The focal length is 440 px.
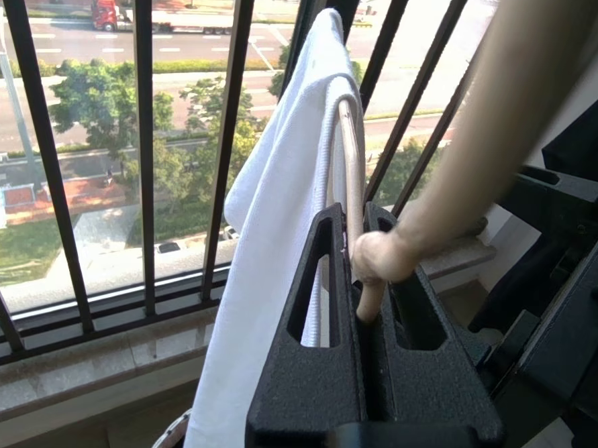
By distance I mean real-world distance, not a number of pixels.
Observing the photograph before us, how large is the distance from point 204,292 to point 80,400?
38.7cm

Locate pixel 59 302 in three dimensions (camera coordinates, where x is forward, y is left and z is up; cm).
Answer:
(109.1, 58.8, -19.6)

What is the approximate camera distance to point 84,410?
107.2 centimetres

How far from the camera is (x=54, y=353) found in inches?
41.45

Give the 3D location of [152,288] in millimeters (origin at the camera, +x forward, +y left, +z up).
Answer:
(1113, 367, -163)

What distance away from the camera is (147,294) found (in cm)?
111.6

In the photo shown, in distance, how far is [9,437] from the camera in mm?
982

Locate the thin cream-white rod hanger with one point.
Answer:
(351, 165)

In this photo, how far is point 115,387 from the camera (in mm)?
1097

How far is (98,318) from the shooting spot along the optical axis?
109.7 cm

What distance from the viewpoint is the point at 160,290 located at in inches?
46.29

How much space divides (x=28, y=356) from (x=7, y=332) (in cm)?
8.1

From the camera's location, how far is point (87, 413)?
1077 millimetres
